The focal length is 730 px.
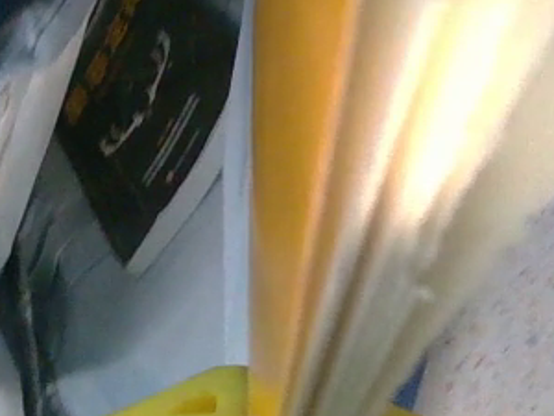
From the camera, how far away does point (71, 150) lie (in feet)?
1.541

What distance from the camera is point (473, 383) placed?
11.72 inches

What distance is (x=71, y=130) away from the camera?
47.7 cm

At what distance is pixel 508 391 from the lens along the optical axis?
11.23 inches

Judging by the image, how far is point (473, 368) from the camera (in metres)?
0.298

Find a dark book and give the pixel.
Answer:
[141, 102]

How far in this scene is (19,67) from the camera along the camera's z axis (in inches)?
9.91

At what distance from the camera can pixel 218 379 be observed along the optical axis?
0.087 meters

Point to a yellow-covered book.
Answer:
(394, 58)

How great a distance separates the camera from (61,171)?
472mm
